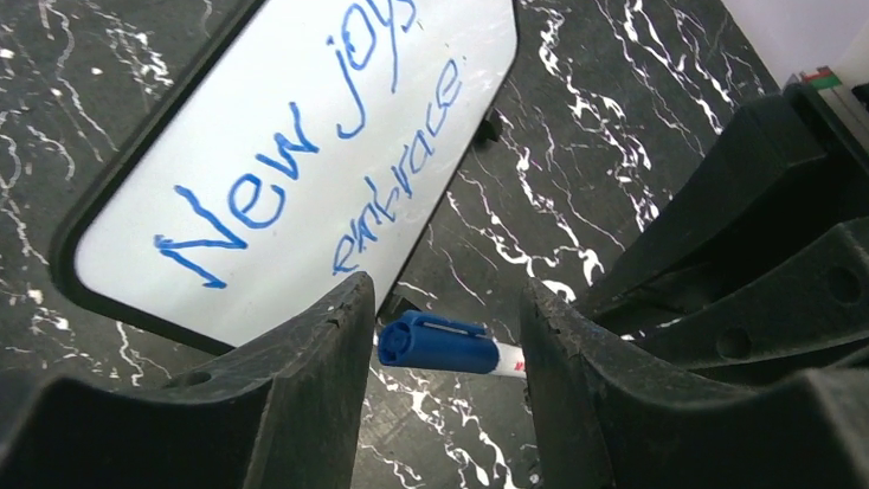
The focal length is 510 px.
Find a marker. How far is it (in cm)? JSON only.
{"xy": [429, 342], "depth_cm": 13.3}
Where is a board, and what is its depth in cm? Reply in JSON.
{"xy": [275, 192], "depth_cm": 21.4}
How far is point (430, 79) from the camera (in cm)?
29.8
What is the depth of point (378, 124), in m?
0.266
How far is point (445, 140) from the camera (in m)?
0.344
